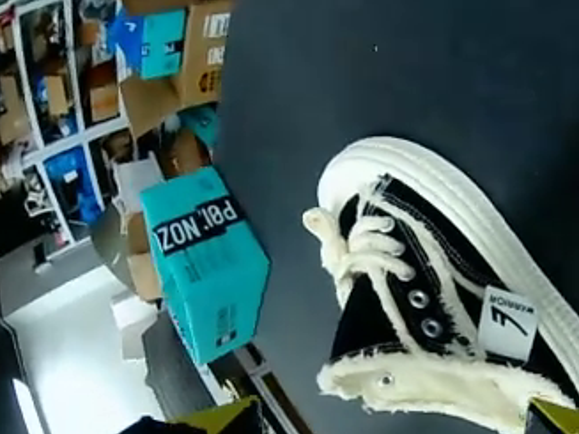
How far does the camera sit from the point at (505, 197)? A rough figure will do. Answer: 20 centimeters
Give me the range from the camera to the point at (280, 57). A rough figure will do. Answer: 38 centimeters
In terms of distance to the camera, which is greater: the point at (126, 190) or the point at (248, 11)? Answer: The point at (126, 190)
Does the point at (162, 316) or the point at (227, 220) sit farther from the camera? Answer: The point at (162, 316)
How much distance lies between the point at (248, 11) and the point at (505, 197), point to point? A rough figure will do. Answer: 37 centimeters
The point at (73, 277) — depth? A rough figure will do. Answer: 358 centimeters
